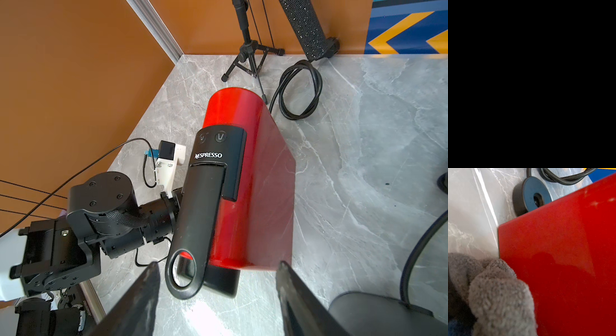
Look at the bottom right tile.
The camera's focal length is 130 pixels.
* **depth to point (598, 195):** 78 mm
* **point-to-point distance point (591, 254)–point (583, 264):** 7 mm
* **Distance (point (598, 195), point (516, 238)):** 67 mm
* **depth reading for point (583, 264):** 83 mm
* **point (591, 254)-point (558, 168) closer to camera:** point (591, 254)
* **3D distance between point (590, 231) and point (558, 168):** 234 mm
